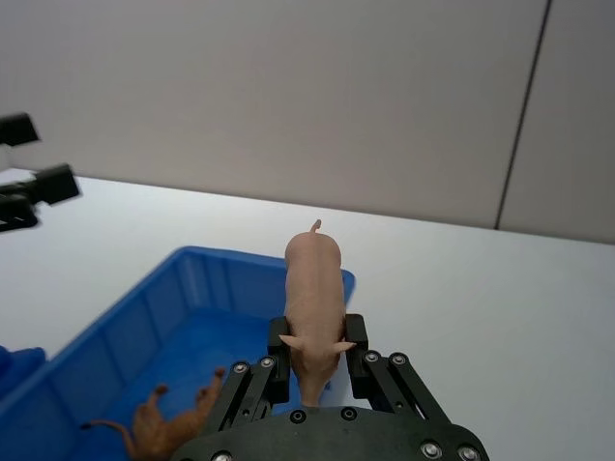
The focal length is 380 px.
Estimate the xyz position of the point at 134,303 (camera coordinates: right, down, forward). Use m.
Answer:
(-0.144, 0.061, 0.316)

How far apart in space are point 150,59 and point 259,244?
35.2 cm

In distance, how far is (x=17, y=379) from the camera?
1.020ft

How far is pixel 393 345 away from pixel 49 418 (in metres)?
0.27

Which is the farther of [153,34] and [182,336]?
[153,34]

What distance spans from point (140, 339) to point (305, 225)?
283mm

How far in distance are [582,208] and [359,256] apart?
28.6 cm

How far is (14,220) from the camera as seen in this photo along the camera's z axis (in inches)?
7.53

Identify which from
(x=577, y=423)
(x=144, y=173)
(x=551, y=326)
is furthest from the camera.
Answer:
(x=144, y=173)

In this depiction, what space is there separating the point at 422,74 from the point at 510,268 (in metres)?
0.26

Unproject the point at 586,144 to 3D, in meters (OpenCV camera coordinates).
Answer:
(0.323, -0.100, 0.438)

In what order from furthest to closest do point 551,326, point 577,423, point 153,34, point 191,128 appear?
1. point 191,128
2. point 153,34
3. point 551,326
4. point 577,423

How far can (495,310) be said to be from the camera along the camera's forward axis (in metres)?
0.38

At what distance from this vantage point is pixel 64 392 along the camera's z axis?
0.26m

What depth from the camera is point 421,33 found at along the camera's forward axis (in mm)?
448

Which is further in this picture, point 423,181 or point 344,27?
point 423,181

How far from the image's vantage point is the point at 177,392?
0.31 m

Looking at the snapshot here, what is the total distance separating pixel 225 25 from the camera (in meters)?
0.53

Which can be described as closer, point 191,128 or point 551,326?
point 551,326

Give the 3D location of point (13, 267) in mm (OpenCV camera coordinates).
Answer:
(-378, 47, 482)

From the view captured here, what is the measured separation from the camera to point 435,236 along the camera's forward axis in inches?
19.99

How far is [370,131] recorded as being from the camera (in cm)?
52.7

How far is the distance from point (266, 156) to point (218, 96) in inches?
4.61
